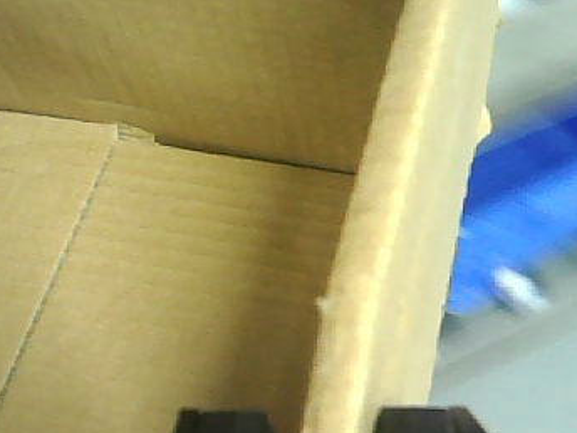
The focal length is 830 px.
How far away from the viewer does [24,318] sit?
12.84 inches

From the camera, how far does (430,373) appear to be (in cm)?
18.3

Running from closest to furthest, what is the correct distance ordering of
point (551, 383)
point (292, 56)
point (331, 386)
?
point (331, 386) < point (292, 56) < point (551, 383)

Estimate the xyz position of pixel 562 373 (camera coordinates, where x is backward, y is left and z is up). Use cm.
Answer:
(-119.0, -39.9, -22.9)

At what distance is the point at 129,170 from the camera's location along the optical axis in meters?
0.354

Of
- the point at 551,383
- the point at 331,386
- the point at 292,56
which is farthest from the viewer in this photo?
the point at 551,383

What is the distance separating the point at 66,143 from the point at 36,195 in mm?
27

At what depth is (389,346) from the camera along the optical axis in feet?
0.372

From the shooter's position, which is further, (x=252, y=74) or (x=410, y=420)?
(x=252, y=74)

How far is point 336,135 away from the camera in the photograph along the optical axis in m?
0.314

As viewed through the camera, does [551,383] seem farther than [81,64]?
Yes

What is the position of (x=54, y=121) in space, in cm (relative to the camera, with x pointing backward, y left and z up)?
(-37.2, 10.4, 4.2)

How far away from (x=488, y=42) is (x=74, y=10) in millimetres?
149

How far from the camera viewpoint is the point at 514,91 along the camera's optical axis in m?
0.496

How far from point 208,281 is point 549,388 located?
0.997 meters

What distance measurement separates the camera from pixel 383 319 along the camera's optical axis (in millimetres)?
108

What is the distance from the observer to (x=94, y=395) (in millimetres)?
305

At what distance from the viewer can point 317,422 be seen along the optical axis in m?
0.091

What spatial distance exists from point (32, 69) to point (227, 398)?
15.8cm

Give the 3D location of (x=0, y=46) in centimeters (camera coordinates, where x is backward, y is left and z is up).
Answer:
(-33.2, 11.3, 6.7)

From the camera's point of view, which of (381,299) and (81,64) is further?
(81,64)

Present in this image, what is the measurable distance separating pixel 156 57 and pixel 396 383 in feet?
0.704

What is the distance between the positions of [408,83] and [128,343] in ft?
0.715
